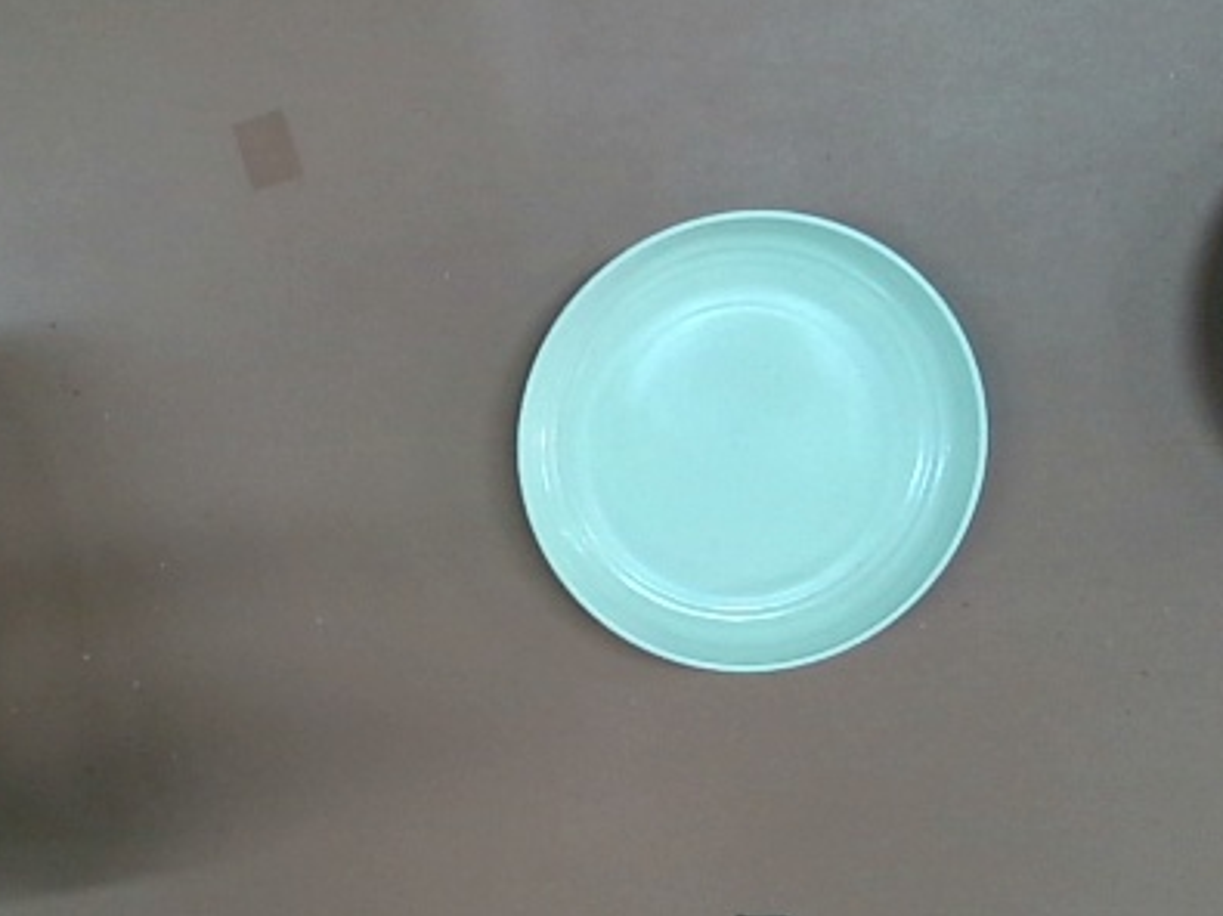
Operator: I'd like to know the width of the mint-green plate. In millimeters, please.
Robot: about 201 mm
